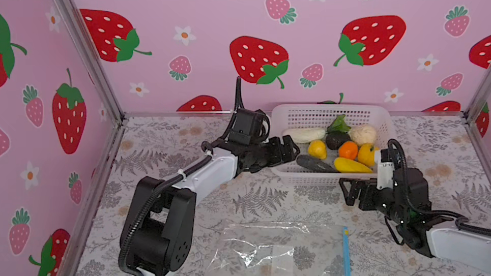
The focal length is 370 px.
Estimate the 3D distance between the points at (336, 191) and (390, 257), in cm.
22.9
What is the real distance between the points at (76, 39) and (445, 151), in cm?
111.9
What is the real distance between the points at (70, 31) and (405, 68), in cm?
96.2
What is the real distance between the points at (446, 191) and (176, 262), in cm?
80.1
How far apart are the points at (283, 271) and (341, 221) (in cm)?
20.8
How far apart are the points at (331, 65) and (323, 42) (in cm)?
8.8
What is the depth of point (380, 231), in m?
0.97
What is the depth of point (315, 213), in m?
1.01
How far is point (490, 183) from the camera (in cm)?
107.6
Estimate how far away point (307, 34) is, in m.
1.06
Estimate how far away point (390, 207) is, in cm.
79.0
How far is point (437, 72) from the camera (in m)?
1.15
